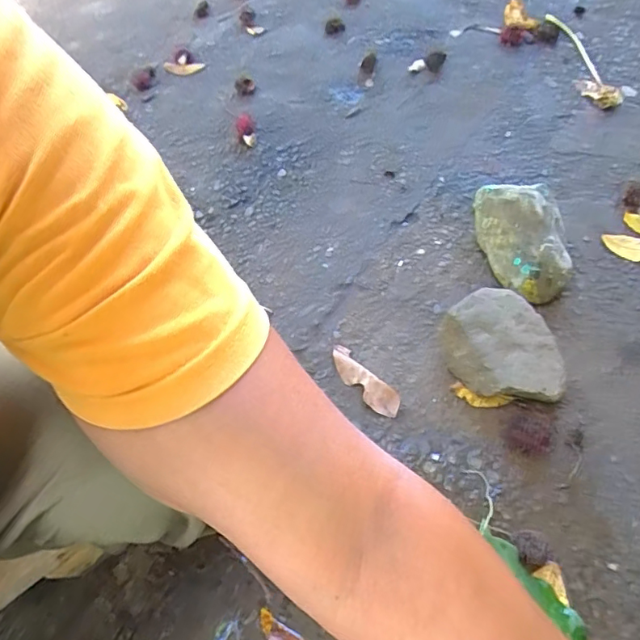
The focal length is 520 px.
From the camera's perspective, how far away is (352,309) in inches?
30.73

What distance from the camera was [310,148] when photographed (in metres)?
0.97

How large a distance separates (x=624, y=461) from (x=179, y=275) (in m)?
0.67

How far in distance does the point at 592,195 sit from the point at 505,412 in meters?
0.44

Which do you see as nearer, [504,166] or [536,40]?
[504,166]

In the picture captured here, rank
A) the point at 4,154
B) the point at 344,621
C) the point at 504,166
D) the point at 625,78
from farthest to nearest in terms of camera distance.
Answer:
the point at 625,78 → the point at 504,166 → the point at 344,621 → the point at 4,154

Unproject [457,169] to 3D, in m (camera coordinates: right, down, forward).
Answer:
(0.248, -0.272, 0.933)

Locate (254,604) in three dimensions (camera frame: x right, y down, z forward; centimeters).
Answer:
(-7.3, 31.9, 58.0)

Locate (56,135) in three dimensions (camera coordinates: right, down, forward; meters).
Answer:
(-0.085, -0.060, 0.168)

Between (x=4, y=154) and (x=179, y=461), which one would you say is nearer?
(x=4, y=154)

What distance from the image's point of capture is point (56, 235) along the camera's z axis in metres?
0.17

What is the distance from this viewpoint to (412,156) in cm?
96.1

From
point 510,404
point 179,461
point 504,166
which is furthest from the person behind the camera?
point 504,166

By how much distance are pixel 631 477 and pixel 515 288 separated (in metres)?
0.28

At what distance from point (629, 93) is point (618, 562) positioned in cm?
90.3

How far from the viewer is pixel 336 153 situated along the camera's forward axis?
0.97m

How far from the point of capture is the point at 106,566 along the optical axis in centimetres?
60.4

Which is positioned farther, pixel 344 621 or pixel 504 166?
pixel 504 166

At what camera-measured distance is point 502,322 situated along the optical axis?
2.251 ft

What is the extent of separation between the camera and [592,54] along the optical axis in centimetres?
108.3

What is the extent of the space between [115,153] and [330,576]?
17.6 cm

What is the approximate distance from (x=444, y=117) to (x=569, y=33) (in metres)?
0.39

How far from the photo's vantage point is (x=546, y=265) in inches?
28.94
